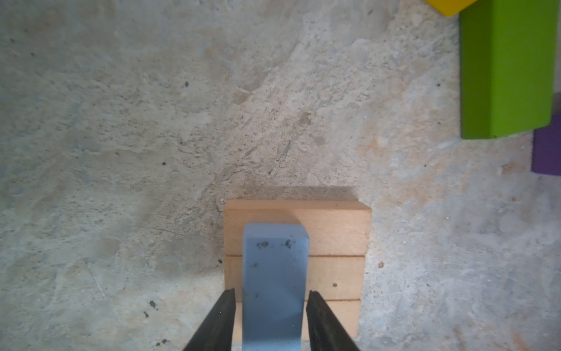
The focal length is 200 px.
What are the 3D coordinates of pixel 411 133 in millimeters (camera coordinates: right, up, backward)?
(77, 27, -106)

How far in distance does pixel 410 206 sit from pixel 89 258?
18.9cm

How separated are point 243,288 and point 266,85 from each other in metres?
0.09

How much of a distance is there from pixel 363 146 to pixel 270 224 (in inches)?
2.55

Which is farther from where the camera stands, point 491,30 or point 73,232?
point 73,232

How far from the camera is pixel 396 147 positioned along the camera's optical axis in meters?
0.11

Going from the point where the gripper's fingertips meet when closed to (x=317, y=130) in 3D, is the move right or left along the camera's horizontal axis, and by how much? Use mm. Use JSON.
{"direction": "right", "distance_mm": 26}

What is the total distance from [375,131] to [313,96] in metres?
0.04

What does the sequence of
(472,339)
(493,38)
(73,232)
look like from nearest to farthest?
1. (493,38)
2. (73,232)
3. (472,339)

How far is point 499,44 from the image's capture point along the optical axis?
0.280ft

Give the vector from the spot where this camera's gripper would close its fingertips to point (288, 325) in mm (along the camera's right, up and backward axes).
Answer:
(9, -8, 4)

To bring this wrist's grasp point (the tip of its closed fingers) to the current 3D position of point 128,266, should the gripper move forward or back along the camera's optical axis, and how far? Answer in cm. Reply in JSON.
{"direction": "forward", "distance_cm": 2.1}

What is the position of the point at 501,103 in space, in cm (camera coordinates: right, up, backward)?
(10.6, 3.6, -9.0)

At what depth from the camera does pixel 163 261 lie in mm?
115

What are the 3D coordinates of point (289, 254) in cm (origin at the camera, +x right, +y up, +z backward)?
(0.8, -2.7, -8.4)

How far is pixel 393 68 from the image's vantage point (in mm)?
99

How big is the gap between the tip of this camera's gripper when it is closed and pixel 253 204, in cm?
4.4

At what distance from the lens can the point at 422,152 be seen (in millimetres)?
108

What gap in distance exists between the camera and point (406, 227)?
0.12 meters

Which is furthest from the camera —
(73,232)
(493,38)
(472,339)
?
(472,339)

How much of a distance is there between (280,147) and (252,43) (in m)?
0.05

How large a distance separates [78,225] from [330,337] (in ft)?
0.45

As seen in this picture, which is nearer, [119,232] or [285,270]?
[285,270]

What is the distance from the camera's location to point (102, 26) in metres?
0.09

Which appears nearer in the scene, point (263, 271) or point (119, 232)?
point (263, 271)

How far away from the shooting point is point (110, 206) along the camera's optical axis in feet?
0.35

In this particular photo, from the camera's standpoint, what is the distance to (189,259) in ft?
0.38
